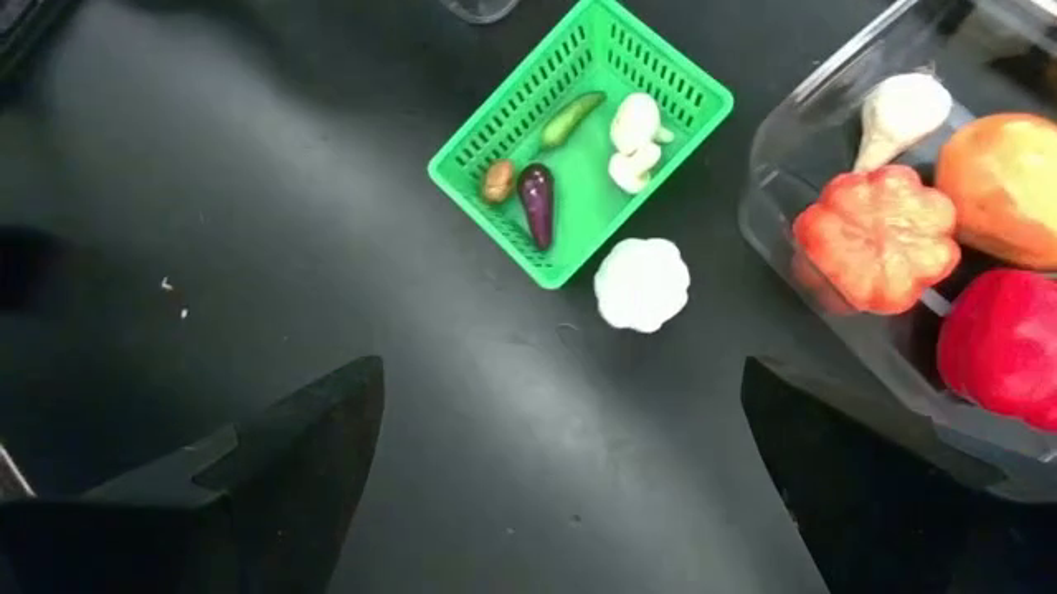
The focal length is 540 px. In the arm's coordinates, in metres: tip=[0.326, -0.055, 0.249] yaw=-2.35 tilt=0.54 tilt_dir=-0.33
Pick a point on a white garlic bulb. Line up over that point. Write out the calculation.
White garlic bulb: pixel (638, 282)
Going straight down, the gripper lands at: (636, 369)
Gap right in the picture ≈ 0.004 m
Gap up in the picture ≈ 0.053 m
Picture right, in the arm's axes = (cos(yaw), sin(yaw)) = (cos(-2.35), sin(-2.35)) = (-0.703, -0.711)
Picture up, in the arm's axes = (-sin(yaw), cos(yaw)) = (0.711, -0.703)
Move = gap right × picture right + gap up × picture up = 0.004 × (-0.703, -0.711) + 0.053 × (0.711, -0.703) = (0.035, -0.040) m
Target = tip + move = (0.326, -0.055) + (0.035, -0.040) = (0.361, -0.095) m
Length of the move = √(0.035² + (-0.040)²) = 0.053 m
Lined up before the move (within 0.02 m)? 0.053 ≥ 0.02, so no
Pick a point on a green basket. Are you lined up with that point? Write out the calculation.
Green basket: pixel (479, 157)
Going straight down, the gripper lands at: (636, 369)
Gap right in the picture ≈ -0.097 m
Gap up in the picture ≈ 0.140 m
Picture right, in the arm's axes = (cos(yaw), sin(yaw)) = (cos(-2.35), sin(-2.35)) = (-0.703, -0.711)
Picture up, in the arm's axes = (-sin(yaw), cos(yaw)) = (0.711, -0.703)
Move = gap right × picture right + gap up × picture up = -0.097 × (-0.703, -0.711) + 0.140 × (0.711, -0.703) = (0.168, -0.029) m
Target = tip + move = (0.326, -0.055) + (0.168, -0.029) = (0.494, -0.084) m
Length of the move = √(0.168² + (-0.029)²) = 0.170 m
Lined up (within 0.02 m)? 0.170 ≥ 0.02, so no
